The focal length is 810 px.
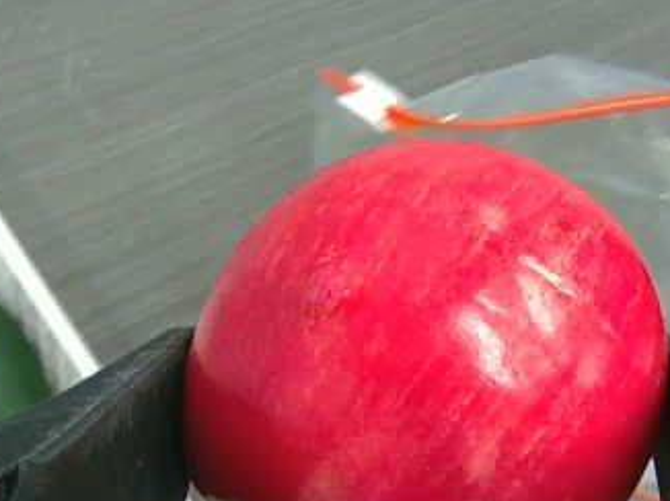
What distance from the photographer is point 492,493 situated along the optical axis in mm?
103

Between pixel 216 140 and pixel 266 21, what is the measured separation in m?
0.107

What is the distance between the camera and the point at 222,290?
0.127 meters

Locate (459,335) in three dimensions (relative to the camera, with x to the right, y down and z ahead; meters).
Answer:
(0.017, 0.011, 0.107)

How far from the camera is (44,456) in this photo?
0.092 meters

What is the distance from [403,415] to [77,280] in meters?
0.344

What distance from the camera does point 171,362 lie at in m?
0.133

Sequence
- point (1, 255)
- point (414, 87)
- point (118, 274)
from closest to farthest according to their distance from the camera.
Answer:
point (1, 255) → point (118, 274) → point (414, 87)

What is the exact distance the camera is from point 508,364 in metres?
0.106

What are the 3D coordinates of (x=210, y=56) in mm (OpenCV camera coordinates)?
(-76, -121, 514)

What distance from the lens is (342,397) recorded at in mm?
107

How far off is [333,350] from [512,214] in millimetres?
33

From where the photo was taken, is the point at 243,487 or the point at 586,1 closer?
the point at 243,487

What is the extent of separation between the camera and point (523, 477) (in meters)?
0.104

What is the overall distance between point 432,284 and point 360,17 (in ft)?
1.576

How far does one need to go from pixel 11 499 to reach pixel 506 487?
58 mm

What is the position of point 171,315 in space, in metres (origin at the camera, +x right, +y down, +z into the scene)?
(-0.081, 0.033, 0.419)

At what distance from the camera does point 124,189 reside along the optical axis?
1.486ft

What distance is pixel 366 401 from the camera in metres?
0.106

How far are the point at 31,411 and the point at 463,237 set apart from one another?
2.41 inches

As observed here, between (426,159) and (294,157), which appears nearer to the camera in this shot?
(426,159)

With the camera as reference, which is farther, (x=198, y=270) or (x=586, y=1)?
(x=586, y=1)

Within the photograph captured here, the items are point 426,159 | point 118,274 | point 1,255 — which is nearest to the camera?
point 426,159
